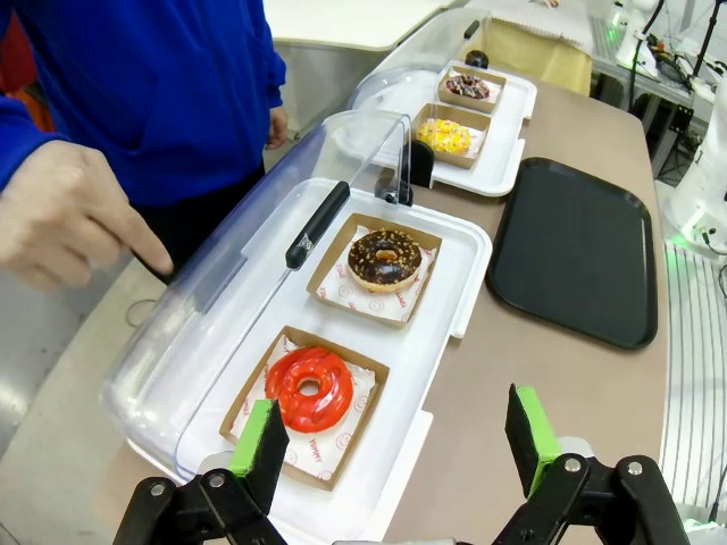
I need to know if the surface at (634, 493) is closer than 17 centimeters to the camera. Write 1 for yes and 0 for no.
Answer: 1
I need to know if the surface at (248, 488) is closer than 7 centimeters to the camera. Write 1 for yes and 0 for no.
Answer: 0
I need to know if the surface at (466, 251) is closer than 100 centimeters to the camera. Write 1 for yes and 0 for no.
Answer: 1
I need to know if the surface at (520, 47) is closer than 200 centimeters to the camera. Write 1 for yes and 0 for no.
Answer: 1
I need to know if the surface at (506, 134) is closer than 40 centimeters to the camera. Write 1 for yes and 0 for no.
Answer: 0
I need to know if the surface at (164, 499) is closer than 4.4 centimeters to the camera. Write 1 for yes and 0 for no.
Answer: 0
